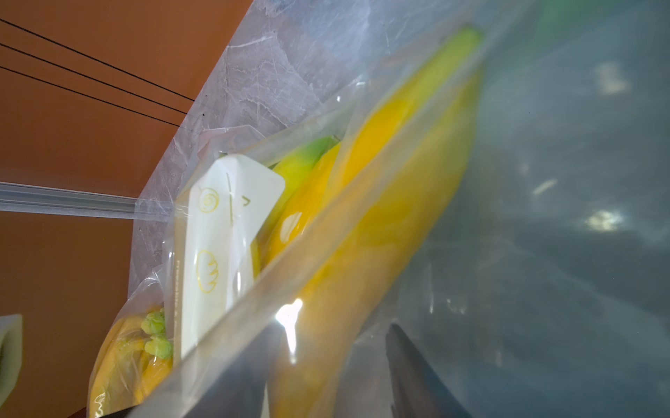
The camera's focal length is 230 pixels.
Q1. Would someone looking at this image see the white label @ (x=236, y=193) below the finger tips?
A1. No.

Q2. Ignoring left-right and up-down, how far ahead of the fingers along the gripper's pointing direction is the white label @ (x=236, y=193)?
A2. 0.04 m.

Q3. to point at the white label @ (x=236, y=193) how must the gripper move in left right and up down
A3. Left by 0.05 m; up by 0.04 m.

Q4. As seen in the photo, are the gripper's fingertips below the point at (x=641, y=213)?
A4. Yes.

